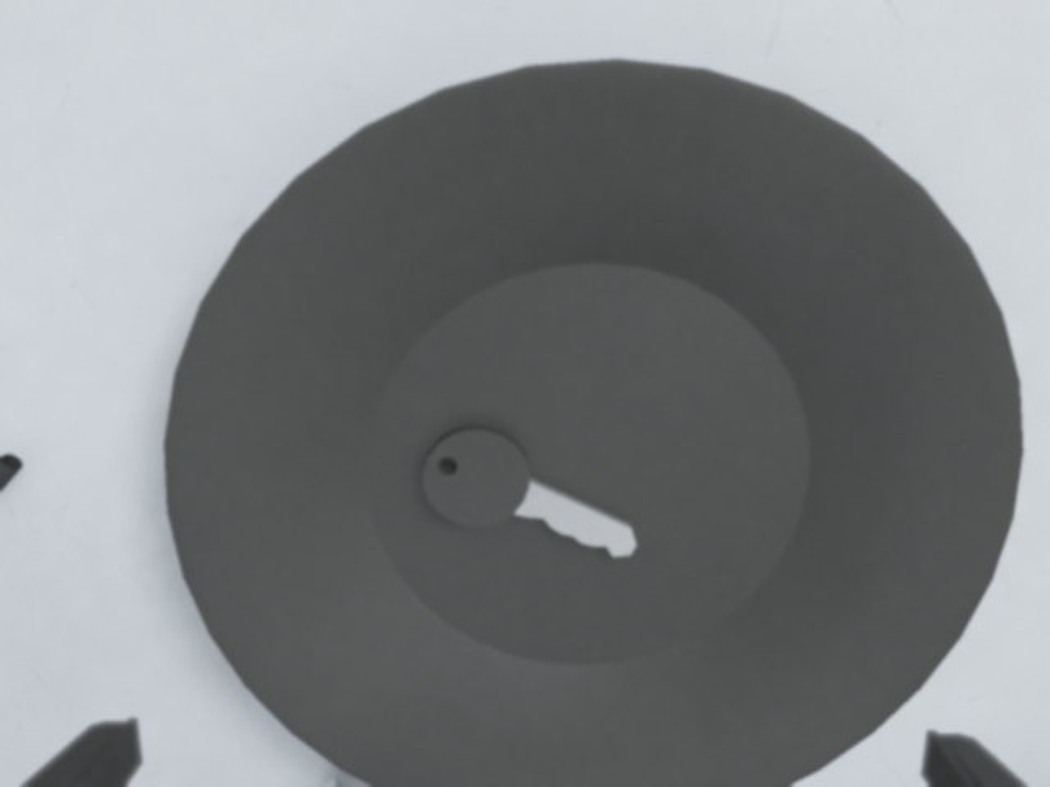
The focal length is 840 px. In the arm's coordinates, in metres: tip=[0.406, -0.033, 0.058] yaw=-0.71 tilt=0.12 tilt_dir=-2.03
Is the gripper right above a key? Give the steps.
Key: at (509, 489)
Spot straight below the gripper: (521, 445)
Gap right in the image ≈ -0.003 m
Gap up in the image ≈ -0.009 m
Image right, in the arm's axes = (cos(yaw), sin(yaw)) = (cos(-0.71), sin(-0.71)) = (0.758, -0.652)
Image up, in the arm's axes = (-sin(yaw), cos(yaw)) = (0.652, 0.758)
Move = gap right × image right + gap up × image up = -0.003 × (0.758, -0.652) + (-0.009) × (0.652, 0.758) = (-0.008, -0.005) m
Target = tip + move = (0.406, -0.033) + (-0.008, -0.005) = (0.398, -0.038) m
Distance to move = √((-0.008)² + (-0.005)²) = 0.009 m
Lined up (within 0.02 m)? 0.009 < 0.02, so yes
